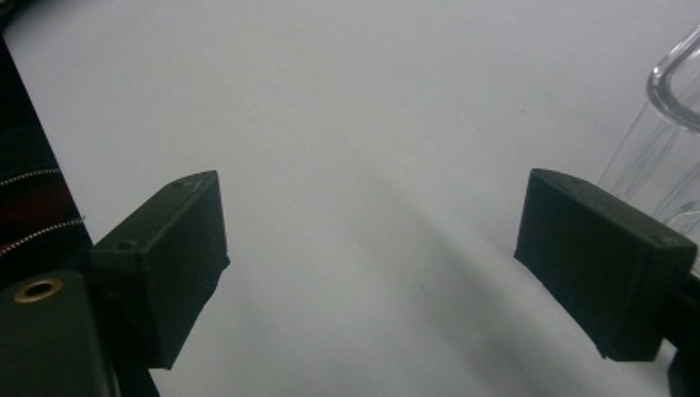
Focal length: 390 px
Query: How far is the spot at pixel [576, 101] from me, looking through this camera?
Result: 6.3 in.
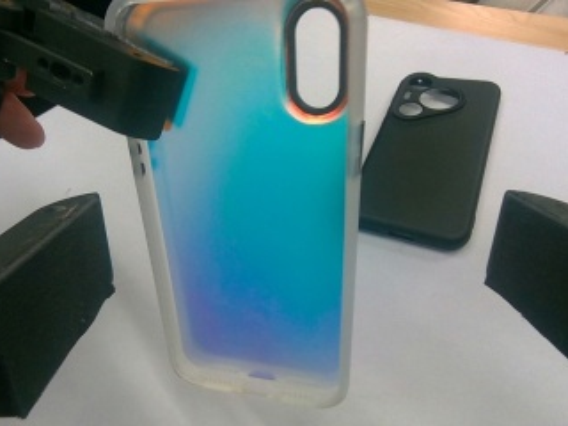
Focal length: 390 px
Query: How far is the spot at pixel [430, 135] from me, looking through this camera?
Result: 11.1 in.
